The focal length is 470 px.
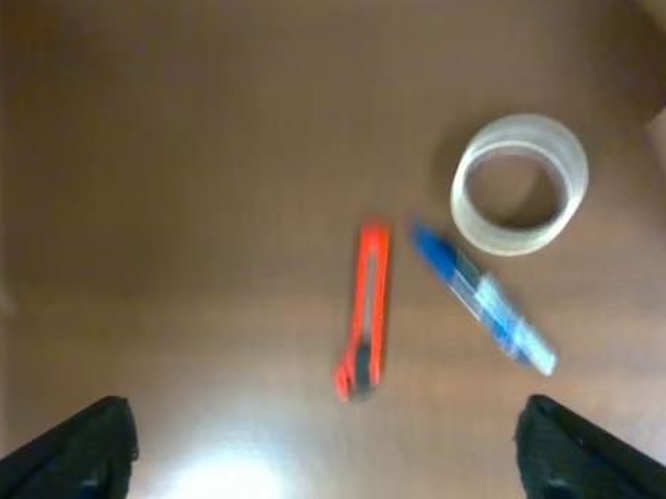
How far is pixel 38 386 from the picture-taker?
20.79 inches

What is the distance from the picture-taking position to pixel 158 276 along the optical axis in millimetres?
482

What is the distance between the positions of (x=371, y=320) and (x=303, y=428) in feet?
0.401

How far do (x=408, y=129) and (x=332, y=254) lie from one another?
130 millimetres

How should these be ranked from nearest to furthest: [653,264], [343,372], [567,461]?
[567,461] → [653,264] → [343,372]

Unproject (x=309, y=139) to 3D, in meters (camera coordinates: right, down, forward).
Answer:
(-0.022, -0.102, 0.436)

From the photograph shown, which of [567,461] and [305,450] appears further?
[305,450]

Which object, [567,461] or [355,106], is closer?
[567,461]

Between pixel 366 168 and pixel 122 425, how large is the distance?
353 mm

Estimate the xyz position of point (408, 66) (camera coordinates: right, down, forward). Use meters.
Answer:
(0.066, -0.161, 0.410)

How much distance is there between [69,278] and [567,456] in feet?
1.811

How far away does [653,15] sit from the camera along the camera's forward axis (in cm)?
35.6

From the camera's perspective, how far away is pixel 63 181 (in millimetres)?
519

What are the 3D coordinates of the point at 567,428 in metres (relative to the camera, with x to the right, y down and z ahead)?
(0.039, 0.030, 0.077)

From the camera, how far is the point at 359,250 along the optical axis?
1.380ft

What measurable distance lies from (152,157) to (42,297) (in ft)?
0.701

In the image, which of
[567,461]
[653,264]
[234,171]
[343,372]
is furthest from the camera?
[234,171]

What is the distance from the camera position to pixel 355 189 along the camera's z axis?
42.2cm

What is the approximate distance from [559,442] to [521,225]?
1.078ft

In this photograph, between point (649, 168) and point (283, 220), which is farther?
point (283, 220)

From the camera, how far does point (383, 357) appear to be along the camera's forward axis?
16.29 inches

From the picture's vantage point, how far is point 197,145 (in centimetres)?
47.0

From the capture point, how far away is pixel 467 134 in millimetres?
395
